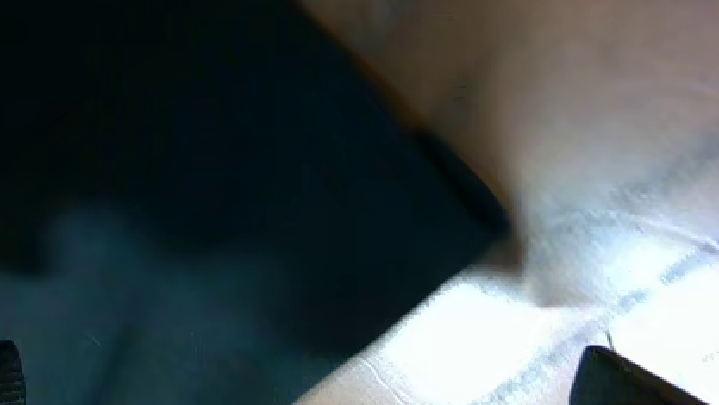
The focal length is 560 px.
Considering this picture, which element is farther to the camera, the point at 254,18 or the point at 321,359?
the point at 321,359

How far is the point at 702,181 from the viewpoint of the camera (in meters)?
0.108

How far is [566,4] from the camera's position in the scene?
9.7cm

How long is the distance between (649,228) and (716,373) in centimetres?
3.6

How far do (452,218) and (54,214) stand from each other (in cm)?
8.4

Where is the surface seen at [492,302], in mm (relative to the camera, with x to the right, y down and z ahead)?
(26, 20, 118)

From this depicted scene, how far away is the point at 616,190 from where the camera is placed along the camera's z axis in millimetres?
109

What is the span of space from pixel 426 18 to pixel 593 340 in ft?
0.239

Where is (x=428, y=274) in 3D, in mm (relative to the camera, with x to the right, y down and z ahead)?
(14, 15, 116)

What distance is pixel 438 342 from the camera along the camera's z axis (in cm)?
12.1

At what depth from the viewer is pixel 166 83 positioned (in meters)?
0.104

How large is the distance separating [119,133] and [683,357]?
0.122 metres

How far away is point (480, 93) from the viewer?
10.3 centimetres

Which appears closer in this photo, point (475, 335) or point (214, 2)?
point (214, 2)

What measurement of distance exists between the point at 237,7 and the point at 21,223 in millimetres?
68

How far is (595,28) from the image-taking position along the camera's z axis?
99mm

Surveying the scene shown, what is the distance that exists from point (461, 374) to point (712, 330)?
49 millimetres

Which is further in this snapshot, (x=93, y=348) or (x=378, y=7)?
(x=93, y=348)

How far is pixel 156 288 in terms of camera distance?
0.119 metres

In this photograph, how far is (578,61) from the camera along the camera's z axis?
101 mm

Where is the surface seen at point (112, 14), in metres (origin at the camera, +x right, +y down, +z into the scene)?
(-0.046, -0.036, 0.100)
